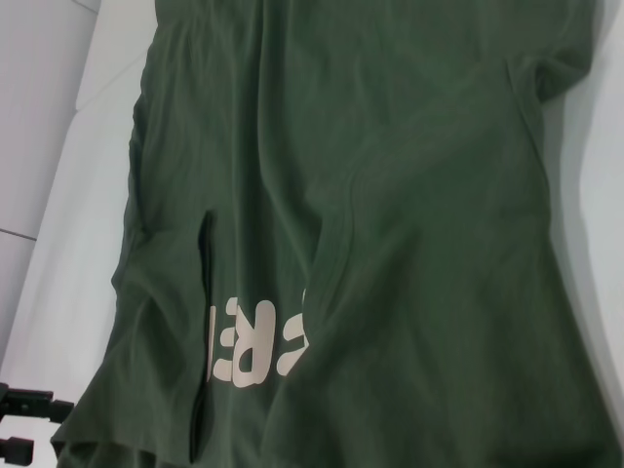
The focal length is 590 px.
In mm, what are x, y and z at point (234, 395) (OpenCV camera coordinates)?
(-47, 91, 340)

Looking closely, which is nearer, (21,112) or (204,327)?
(204,327)

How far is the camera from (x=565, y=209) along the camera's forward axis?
23.1 centimetres

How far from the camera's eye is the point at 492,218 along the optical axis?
0.248 meters

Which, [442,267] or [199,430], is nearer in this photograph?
[442,267]

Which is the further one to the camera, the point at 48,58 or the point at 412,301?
the point at 48,58

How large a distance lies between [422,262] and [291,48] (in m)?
0.222

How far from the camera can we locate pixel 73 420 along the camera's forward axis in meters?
0.454

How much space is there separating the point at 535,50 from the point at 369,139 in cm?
10.0

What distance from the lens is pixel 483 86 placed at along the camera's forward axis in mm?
273

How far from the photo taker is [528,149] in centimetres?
24.5

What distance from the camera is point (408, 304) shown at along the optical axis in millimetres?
266

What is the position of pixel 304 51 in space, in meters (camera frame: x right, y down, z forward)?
(-0.008, -0.127, 0.408)

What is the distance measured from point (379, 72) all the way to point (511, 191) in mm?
128

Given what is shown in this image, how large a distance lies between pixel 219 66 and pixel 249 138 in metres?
0.119

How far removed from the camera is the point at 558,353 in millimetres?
212

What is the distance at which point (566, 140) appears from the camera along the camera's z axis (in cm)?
23.9

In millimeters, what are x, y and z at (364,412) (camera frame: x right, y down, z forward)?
(21, 78, 262)

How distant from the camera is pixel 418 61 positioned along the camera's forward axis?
1.034 feet

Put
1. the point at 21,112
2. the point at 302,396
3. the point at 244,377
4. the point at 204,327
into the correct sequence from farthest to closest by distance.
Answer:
the point at 21,112, the point at 204,327, the point at 244,377, the point at 302,396

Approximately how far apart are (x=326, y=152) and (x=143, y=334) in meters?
0.195

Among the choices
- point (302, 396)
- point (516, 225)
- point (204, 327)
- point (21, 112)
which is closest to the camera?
point (516, 225)

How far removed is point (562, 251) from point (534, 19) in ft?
0.351
